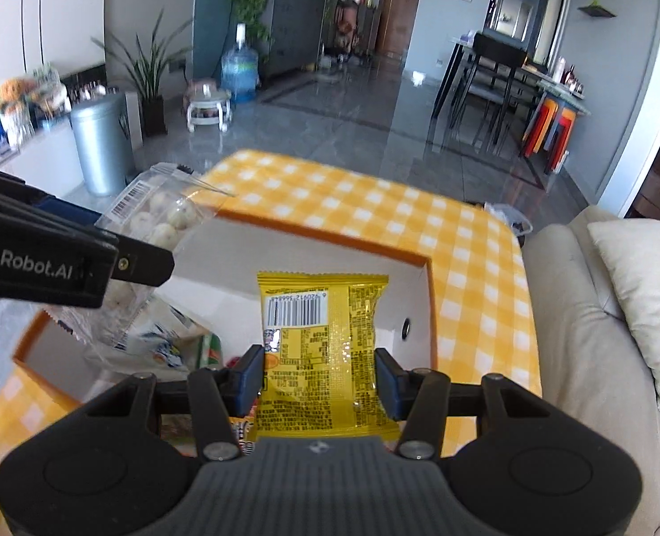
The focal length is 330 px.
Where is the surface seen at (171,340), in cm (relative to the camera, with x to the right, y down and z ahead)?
(-13.8, 6.3, 26.3)

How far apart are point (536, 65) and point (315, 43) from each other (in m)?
2.265

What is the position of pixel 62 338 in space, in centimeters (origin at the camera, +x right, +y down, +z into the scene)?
(-22.1, 5.7, 20.6)

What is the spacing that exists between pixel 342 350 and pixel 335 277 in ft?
0.112

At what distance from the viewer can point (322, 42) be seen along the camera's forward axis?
3.145m

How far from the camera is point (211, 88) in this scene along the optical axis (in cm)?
166.7

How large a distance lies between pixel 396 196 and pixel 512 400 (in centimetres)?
53.7

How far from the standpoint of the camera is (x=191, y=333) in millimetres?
289

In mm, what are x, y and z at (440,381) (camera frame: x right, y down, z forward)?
(32, 32, 88)

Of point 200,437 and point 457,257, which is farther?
point 457,257

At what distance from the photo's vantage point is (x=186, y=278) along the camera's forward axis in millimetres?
371

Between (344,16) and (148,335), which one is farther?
(344,16)

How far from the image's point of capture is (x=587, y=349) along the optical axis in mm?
434

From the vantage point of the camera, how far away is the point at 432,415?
0.070m

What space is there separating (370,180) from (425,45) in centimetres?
424.1

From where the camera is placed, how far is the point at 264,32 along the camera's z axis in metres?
2.041

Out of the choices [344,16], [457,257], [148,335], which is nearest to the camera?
[148,335]

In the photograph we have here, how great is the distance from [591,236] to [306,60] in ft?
10.658

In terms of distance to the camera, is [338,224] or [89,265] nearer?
[89,265]

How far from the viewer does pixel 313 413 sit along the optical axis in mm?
127

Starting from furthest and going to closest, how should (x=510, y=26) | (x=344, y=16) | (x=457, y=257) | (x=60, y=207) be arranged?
(x=344, y=16)
(x=510, y=26)
(x=457, y=257)
(x=60, y=207)

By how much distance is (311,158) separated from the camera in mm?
1598

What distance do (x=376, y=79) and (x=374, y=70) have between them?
0.641 m
